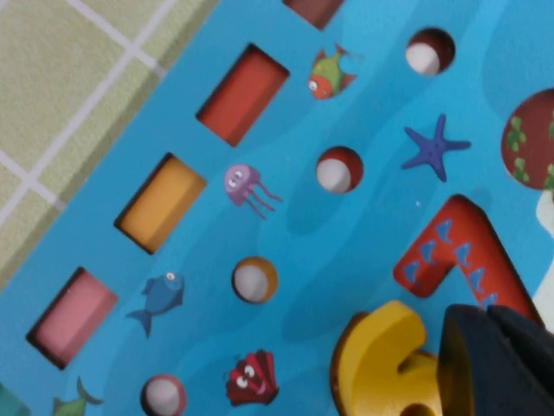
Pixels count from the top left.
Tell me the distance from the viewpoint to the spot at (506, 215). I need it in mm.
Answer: 133
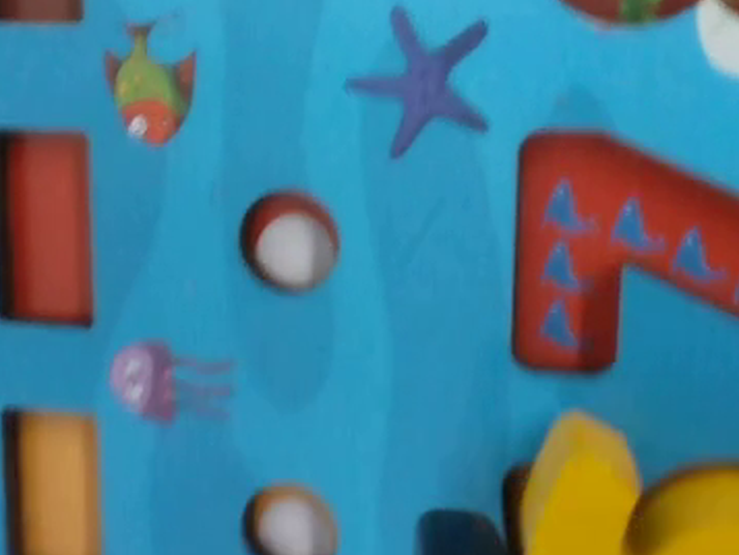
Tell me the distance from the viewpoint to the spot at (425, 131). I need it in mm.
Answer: 141
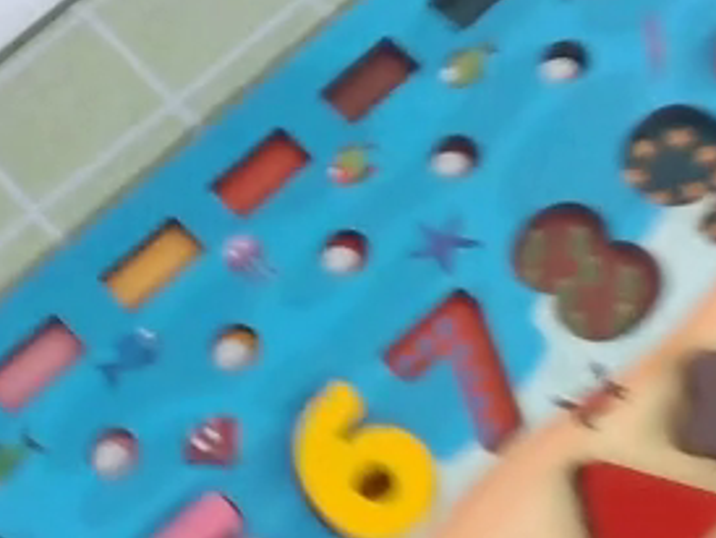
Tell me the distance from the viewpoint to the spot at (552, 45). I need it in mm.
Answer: 412
